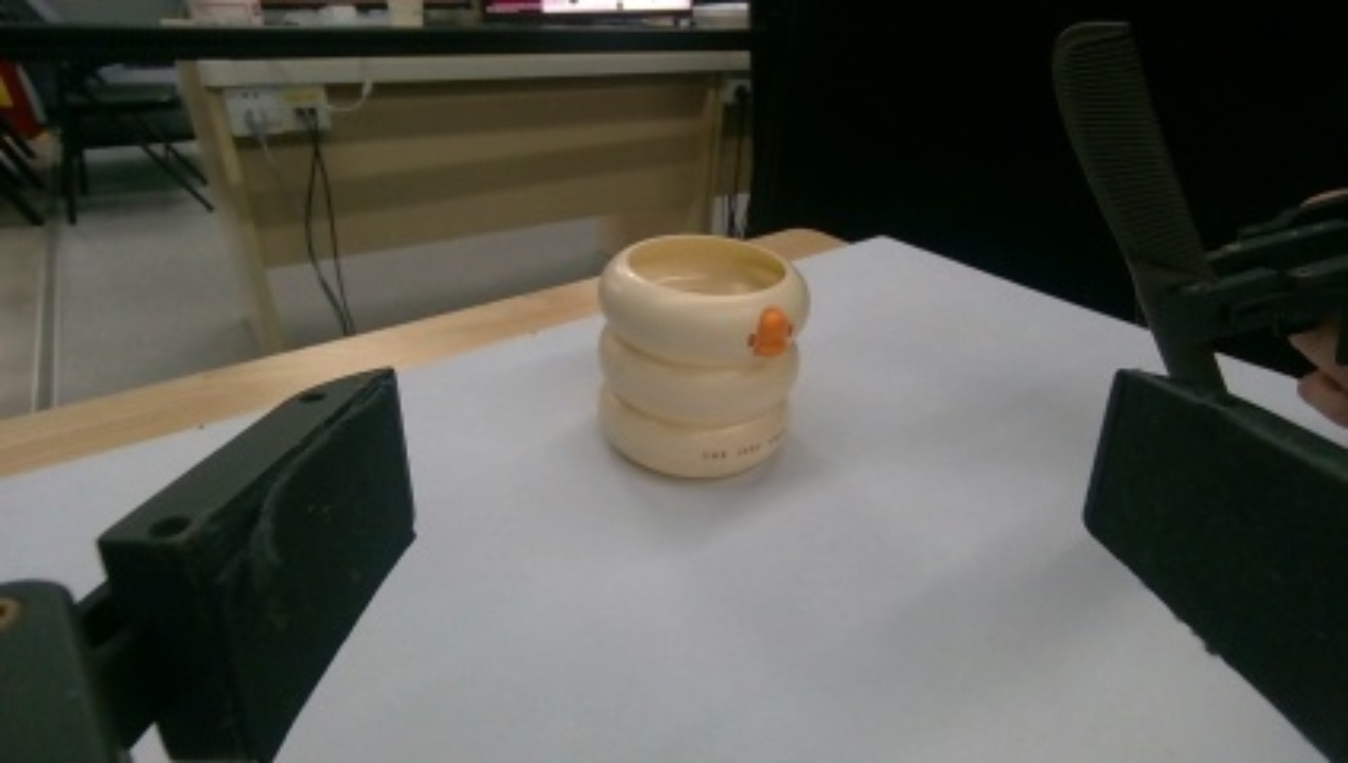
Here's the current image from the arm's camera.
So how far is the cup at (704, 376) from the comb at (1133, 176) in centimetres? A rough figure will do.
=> 19 centimetres
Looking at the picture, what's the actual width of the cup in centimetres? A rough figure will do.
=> 10 centimetres
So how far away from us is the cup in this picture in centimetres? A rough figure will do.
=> 32 centimetres
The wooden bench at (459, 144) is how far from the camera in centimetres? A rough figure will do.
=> 154 centimetres
